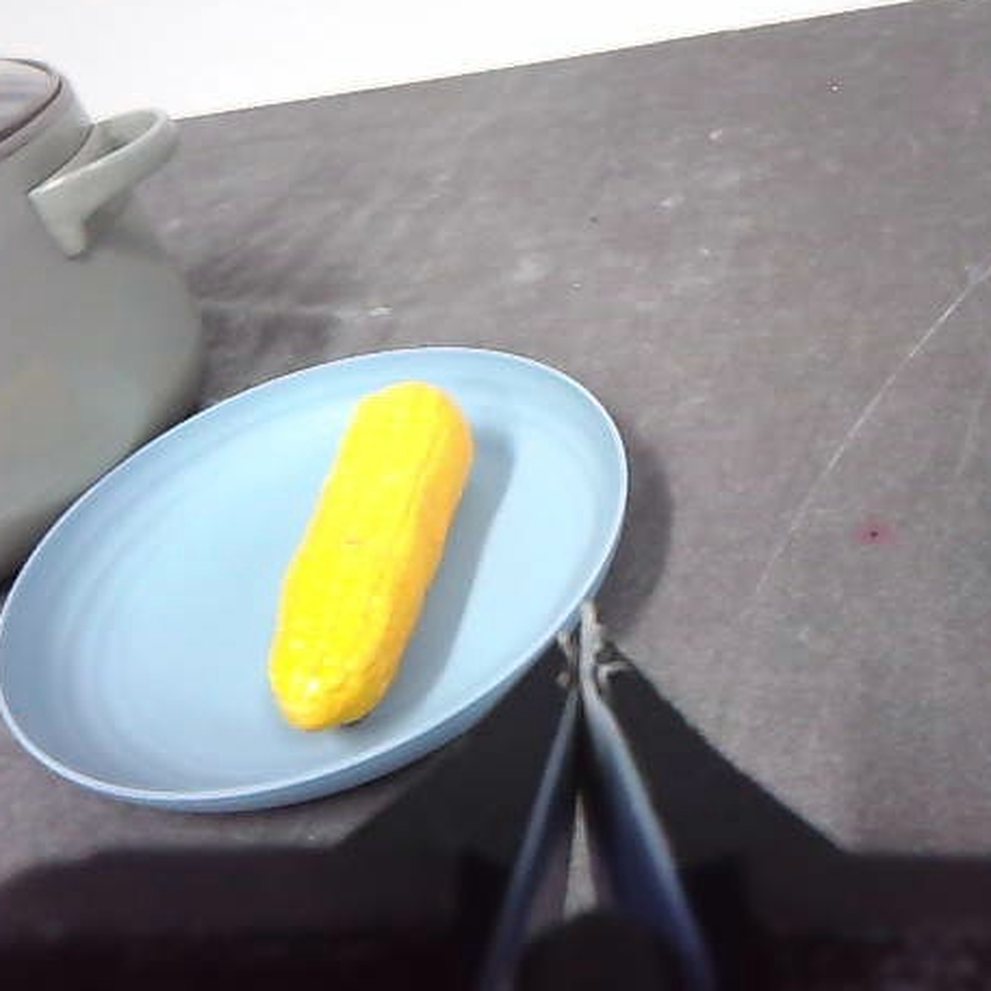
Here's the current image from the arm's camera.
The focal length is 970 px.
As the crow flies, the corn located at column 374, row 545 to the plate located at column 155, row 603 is 9.5 cm.
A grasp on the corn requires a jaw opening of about 4.0 cm.
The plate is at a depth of 31.9 cm.
